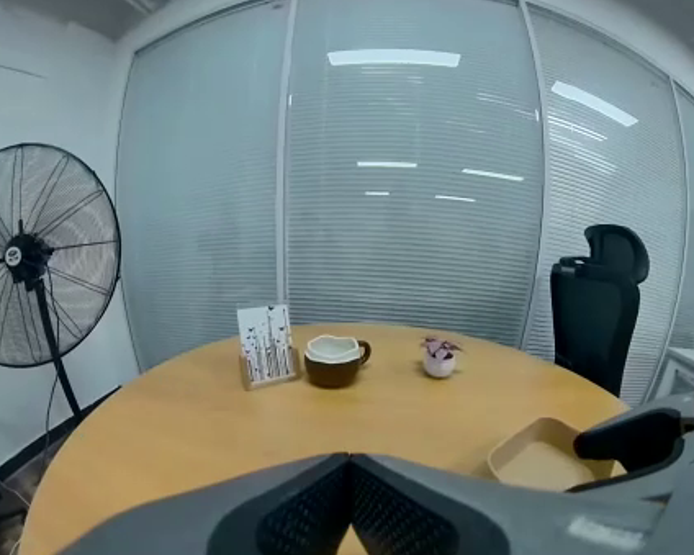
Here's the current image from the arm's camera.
[request] From this vantage point, how far off is point (310,270) (centimetres)?
[reply] 102.1 centimeters
[request] Judging from the image, how far is point (405,362) from point (432,252) (centimetres)?
[reply] 56.8 centimeters
[request] Estimate the camera's range to point (575,331). I need it in centimetres.
[reply] 65.2 centimeters
[request] What's the depth to point (529,239) (centimetres)?
[reply] 88.7 centimeters
[request] Point (390,326): more than 190 centimeters from the lens or not? Return a boolean.
[reply] false
[request] camera to point (531,434) distance pls
I need it in centimetres.
[reply] 22.3 centimeters
[request] From this vantage point, how far off is point (405,362) (centimetres)?
[reply] 50.0 centimeters
